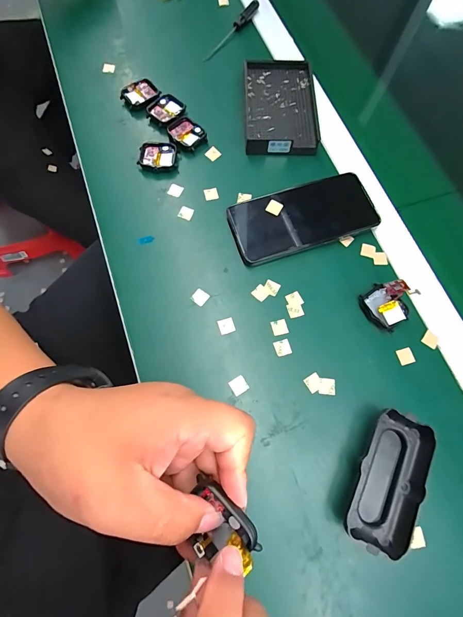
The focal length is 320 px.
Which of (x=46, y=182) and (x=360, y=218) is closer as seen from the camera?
(x=360, y=218)

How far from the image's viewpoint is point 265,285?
349 millimetres

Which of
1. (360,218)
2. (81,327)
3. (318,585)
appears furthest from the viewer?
(81,327)

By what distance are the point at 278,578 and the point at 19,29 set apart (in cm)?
115.3

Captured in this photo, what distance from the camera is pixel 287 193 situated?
0.374 meters

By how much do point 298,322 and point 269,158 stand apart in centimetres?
22.0

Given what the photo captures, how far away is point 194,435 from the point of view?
166 mm

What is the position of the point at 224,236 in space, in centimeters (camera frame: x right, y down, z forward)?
(-0.8, -8.3, 36.8)

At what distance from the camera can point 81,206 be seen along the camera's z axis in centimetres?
73.3

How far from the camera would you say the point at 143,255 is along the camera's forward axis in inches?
14.19

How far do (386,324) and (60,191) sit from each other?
0.734 m

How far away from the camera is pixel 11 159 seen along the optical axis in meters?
0.689

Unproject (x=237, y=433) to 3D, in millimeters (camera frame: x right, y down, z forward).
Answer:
(3, 67, 171)

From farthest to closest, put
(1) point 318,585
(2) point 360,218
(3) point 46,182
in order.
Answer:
(3) point 46,182, (2) point 360,218, (1) point 318,585

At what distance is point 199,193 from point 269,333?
0.623 feet

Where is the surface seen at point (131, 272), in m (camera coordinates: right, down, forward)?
(-0.110, -0.040, 0.352)

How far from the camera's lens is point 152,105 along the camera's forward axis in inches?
16.42

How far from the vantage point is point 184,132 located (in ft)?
1.339

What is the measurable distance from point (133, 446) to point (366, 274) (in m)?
0.302

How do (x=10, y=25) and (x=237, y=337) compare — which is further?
(x=10, y=25)

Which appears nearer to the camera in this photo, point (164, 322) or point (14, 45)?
point (164, 322)

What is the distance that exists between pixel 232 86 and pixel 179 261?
353mm

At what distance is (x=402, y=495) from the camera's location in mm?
280
